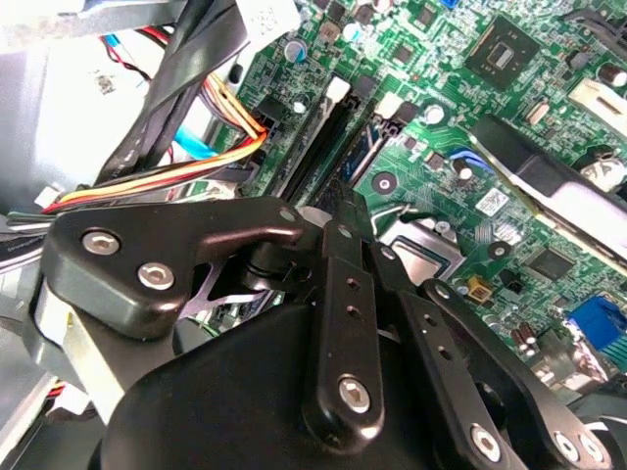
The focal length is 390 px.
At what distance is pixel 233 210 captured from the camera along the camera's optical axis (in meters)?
0.111

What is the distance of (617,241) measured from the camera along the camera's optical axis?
0.390 feet

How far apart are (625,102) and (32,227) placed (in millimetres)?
233

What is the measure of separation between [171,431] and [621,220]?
132mm

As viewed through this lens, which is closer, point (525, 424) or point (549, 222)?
point (525, 424)

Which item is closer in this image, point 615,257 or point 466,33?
point 615,257

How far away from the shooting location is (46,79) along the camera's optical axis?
0.188 metres

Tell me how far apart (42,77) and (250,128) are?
0.402 ft

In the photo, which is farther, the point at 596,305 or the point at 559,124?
the point at 596,305

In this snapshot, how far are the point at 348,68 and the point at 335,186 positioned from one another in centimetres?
5.0

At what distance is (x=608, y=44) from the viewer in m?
0.148

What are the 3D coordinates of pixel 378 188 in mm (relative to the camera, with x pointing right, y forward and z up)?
(32, 190, 21)

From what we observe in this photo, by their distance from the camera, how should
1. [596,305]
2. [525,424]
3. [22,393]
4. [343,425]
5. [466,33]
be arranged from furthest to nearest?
[596,305], [22,393], [466,33], [525,424], [343,425]

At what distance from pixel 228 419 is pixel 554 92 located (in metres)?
0.178

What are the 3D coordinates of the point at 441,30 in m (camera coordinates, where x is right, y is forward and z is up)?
(0.051, 0.152, 0.080)

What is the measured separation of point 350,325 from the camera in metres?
0.082

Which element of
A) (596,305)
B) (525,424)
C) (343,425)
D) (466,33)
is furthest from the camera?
(596,305)

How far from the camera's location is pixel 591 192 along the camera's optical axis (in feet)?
0.367

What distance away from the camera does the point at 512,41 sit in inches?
6.02

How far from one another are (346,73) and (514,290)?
145 millimetres

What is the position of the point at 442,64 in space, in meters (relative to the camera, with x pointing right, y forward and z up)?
(0.054, 0.159, 0.069)

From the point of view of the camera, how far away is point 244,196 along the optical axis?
0.196 m

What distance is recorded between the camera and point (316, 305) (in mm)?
89
